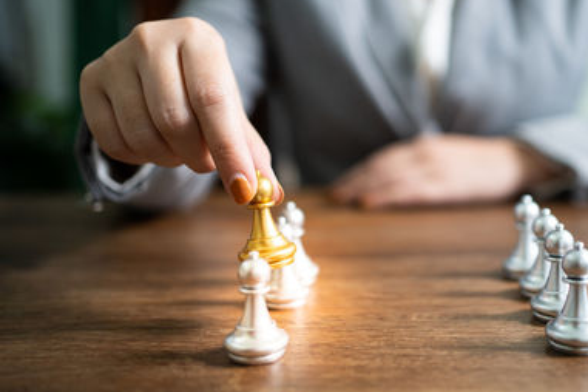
The picture puts the silver chess pawn at (577, 310) at a depth of thirteen inches.
